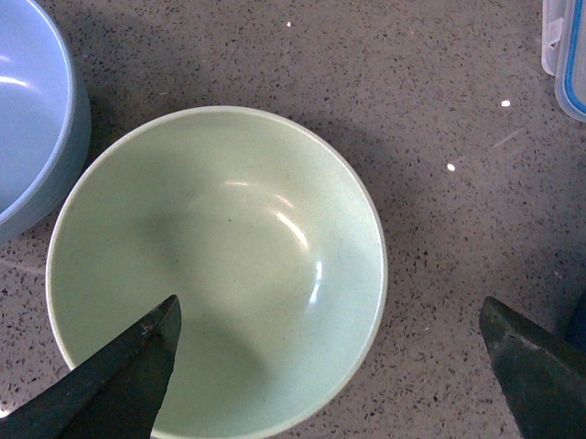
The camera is 0.201 metres above the counter.
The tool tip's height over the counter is 0.099 metres.
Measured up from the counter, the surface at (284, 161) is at 0.036 metres.
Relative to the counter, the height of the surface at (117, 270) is 0.025 metres.
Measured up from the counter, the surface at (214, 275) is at 0.000 metres.
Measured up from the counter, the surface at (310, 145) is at 0.055 metres.
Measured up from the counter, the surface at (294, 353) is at 0.017 metres.
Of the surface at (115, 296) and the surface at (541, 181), the surface at (541, 181) is lower.
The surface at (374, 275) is 0.052 metres above the counter.
